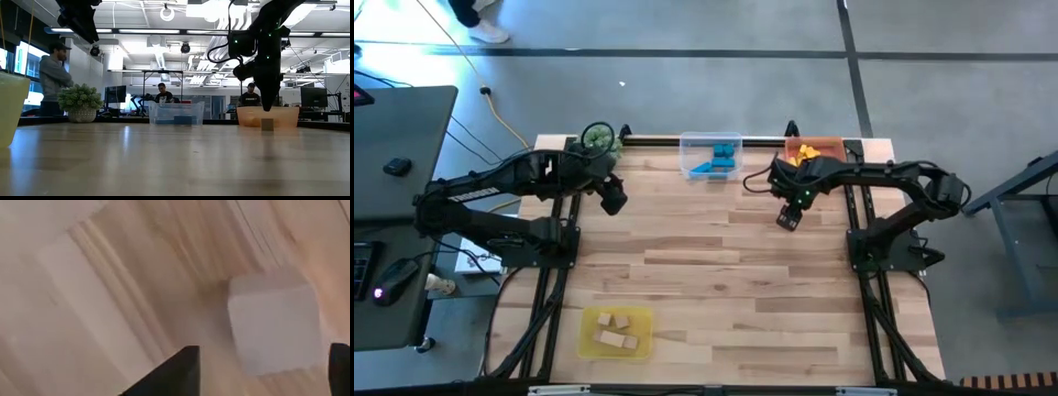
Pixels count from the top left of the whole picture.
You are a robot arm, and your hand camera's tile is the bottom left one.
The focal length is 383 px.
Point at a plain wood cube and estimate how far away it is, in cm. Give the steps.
Position in the image: (274, 321)
Opposite edges: (231, 328), (319, 313)
Apparent size = sqrt((319 - 231)^2 + (328 - 313)^2) = 89 px
Real size ≈ 2.9 cm
Distance = focal length * real size / apparent size = 383 * 2.9 / 89 = 12.5 cm
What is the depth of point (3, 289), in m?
0.15
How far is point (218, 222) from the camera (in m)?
0.15
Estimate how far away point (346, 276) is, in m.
0.15
